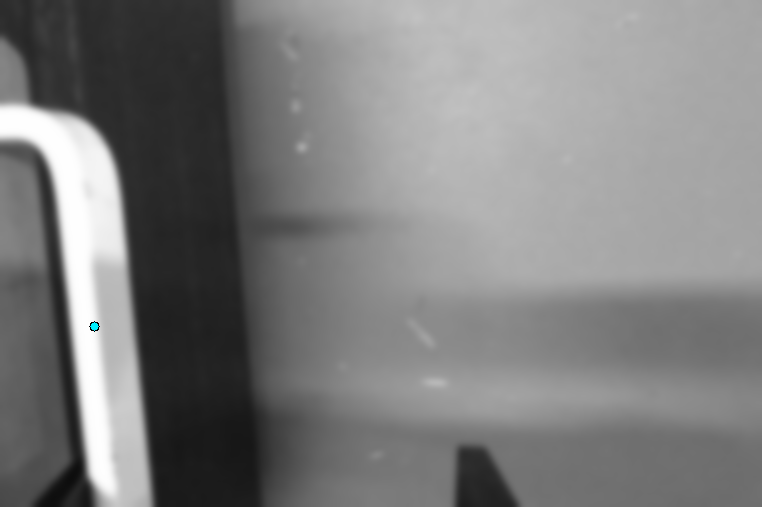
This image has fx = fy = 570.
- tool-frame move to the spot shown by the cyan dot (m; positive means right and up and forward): -0.042, 0.047, -0.033
